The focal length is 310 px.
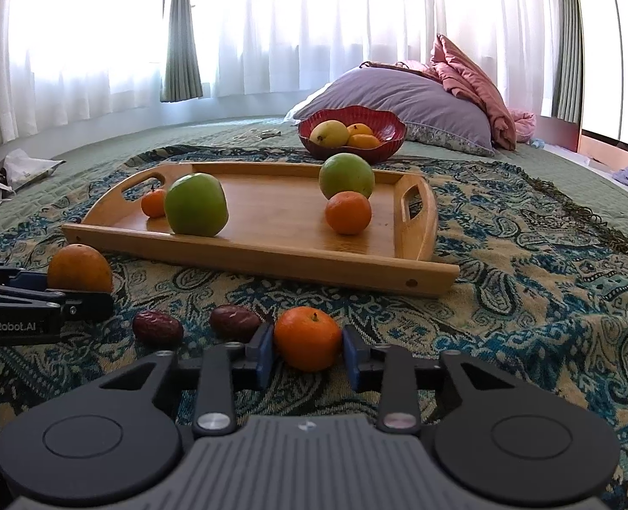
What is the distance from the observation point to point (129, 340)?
0.531ft

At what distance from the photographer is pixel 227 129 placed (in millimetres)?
1155

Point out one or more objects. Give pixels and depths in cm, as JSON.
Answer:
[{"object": "patterned blanket", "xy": [526, 280], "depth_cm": 21.6}, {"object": "small tangerine", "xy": [308, 339], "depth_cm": 12.7}]

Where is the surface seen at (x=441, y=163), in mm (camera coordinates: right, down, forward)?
(243, -174, 554)

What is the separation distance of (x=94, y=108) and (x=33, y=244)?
121.7 cm

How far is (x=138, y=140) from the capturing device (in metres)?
1.103

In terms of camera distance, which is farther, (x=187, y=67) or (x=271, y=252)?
(x=187, y=67)

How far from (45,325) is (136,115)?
1706 millimetres

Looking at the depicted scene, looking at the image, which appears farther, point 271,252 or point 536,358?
point 271,252

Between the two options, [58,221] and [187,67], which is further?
[187,67]

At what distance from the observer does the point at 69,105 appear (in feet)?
3.053

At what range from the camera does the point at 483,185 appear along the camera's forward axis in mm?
453

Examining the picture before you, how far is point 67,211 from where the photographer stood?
0.375 metres

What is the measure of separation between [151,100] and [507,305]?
6.103 ft

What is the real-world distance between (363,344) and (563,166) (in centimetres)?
98.2

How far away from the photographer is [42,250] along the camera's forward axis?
0.252 metres

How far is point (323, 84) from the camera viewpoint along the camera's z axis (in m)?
1.521

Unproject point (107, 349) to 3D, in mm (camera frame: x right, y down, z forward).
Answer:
(-121, 56, 154)
